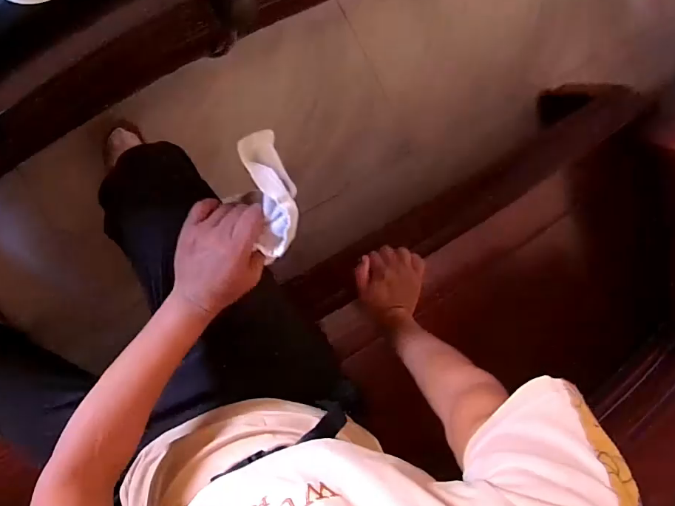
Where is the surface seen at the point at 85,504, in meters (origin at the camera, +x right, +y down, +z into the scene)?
(-0.186, 0.200, 0.276)

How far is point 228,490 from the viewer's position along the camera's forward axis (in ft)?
0.980

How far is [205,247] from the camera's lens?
42.8cm

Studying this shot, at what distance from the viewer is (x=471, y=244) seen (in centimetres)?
71.9

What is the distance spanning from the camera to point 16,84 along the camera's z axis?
0.333 meters

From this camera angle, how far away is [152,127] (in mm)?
923

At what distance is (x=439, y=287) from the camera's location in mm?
710

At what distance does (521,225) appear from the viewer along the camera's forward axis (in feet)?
2.455

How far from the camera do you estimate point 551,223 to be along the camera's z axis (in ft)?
2.558

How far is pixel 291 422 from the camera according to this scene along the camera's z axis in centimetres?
43.2
